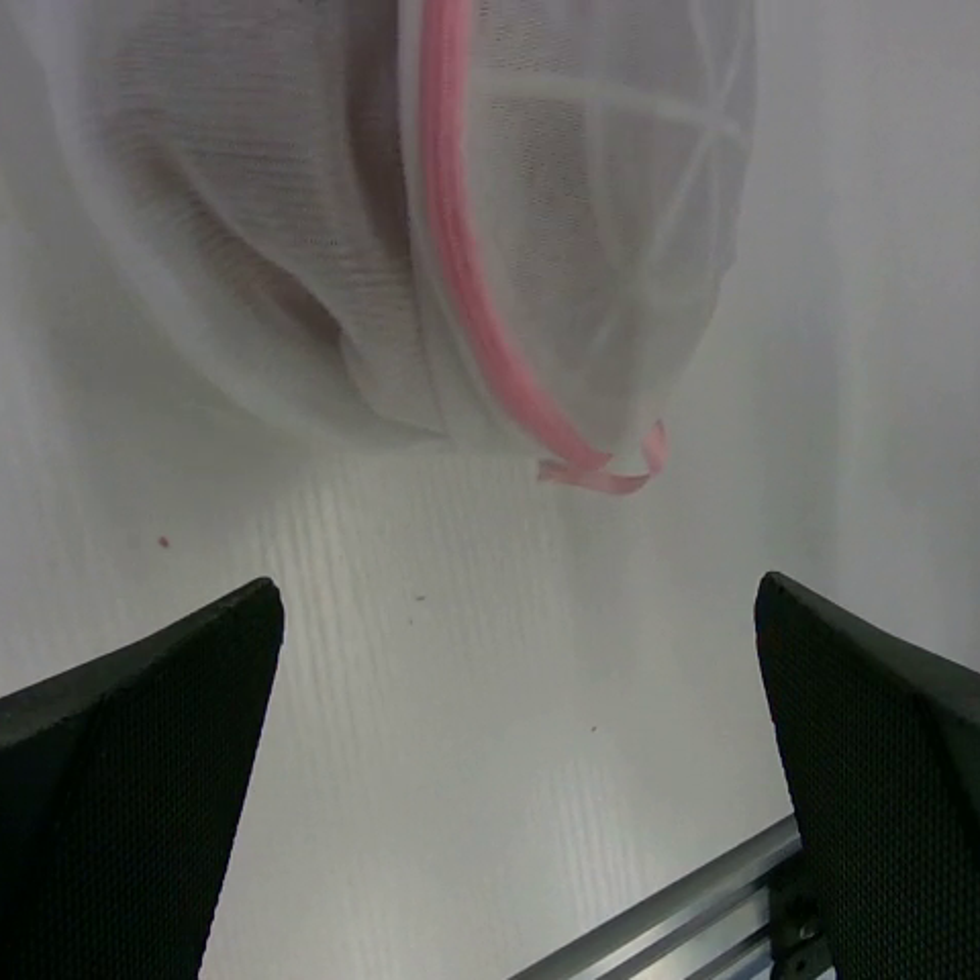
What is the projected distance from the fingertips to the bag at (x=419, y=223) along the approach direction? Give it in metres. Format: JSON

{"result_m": 0.060}

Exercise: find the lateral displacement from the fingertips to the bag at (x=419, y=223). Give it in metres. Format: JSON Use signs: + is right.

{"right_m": -0.018}

